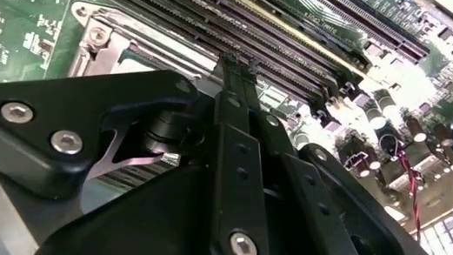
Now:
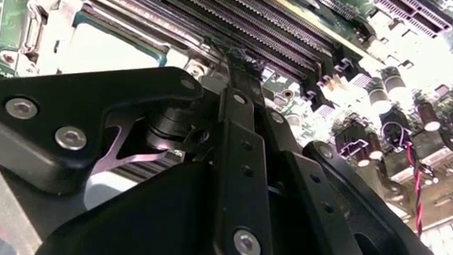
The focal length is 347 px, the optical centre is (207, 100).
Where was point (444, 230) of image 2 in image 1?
[438, 226]
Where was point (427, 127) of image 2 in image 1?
[416, 138]
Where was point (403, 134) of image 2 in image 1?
[397, 145]
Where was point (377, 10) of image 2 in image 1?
[370, 43]
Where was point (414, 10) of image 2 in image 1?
[399, 43]
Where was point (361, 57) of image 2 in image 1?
[361, 79]
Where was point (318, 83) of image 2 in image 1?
[326, 104]
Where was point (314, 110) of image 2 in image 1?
[324, 126]
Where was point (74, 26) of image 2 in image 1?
[119, 62]
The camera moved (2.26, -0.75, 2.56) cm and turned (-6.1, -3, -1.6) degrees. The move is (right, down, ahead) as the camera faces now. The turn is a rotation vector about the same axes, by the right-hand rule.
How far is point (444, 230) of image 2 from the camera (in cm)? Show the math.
Same point in image 1: (438, 226)
Lens distortion: too large to triangulate
Estimated depth ≈ 15.4 cm
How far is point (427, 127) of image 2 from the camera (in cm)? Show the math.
Same point in image 1: (416, 138)
Lens distortion: small
Corrected for the turn = (416, 138) rotated by (6.1, 3, 1.6) degrees = (439, 108)
Parallax in y = 108 − 127 = -19 px
Pixels from centre = 108 − 100 = 8 px
Depth = (focal length × move down − pixels from centre × move ahead) ÷ parallax = (347 × (-0.75) − 8 × 2.56) ÷ (-19) = (-260.25 − 20.48) ÷ (-19) = -280.73 ÷ (-19) = 14.8 cm
